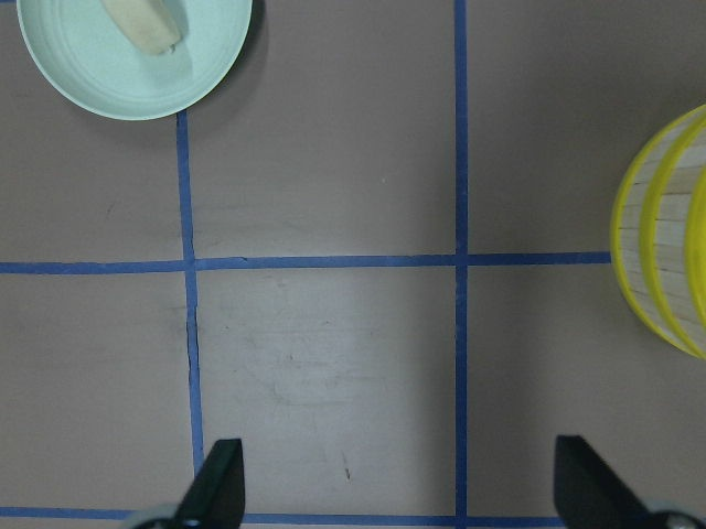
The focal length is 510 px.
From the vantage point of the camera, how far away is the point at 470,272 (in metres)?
0.445

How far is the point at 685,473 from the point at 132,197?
550 mm

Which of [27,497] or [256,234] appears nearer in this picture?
[256,234]

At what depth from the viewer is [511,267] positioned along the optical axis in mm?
442

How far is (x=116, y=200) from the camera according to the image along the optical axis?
1.502 ft

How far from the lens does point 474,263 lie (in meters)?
0.444

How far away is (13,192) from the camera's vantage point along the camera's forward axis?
1.519ft

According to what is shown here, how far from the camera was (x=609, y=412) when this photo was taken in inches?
17.67

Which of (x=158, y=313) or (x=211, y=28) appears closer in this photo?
(x=211, y=28)

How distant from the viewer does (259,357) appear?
0.463 metres

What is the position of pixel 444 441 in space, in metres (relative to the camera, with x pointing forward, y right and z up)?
(0.460, 0.078, -0.160)

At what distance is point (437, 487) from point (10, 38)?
0.557 m

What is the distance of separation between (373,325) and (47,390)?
0.313m

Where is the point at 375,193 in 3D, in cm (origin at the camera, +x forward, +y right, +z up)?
(44.4, 1.5, 6.1)

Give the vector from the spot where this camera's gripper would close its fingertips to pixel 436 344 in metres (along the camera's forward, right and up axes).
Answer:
(0.292, 0.058, -0.013)

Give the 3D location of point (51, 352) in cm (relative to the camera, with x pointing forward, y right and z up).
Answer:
(47.5, -28.6, -8.3)

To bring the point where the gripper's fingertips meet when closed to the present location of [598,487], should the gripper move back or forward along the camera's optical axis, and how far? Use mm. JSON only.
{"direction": "back", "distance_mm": 42}

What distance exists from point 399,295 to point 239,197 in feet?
0.544

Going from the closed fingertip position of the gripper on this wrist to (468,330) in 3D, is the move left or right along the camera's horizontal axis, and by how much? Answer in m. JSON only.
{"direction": "right", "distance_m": 0.085}

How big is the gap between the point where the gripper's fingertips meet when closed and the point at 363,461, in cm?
32.9

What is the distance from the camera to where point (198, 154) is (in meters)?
0.450

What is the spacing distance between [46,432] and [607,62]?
0.603 metres

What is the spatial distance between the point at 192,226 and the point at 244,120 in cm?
10.4

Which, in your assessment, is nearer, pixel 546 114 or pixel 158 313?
pixel 546 114

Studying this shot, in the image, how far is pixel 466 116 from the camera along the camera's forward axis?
43.3 centimetres
